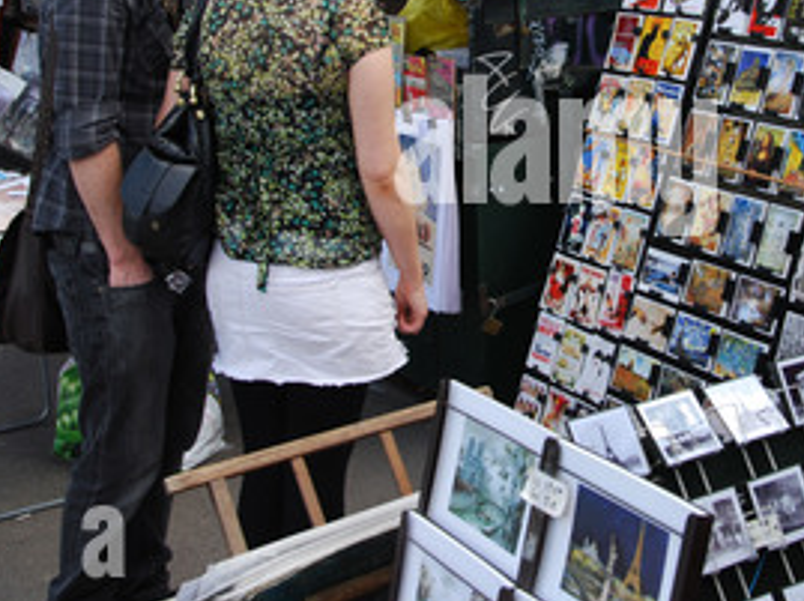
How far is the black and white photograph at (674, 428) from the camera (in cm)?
181.8
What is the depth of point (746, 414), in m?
1.865
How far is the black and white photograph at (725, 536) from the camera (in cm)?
178.0
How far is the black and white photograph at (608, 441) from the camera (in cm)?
179.8
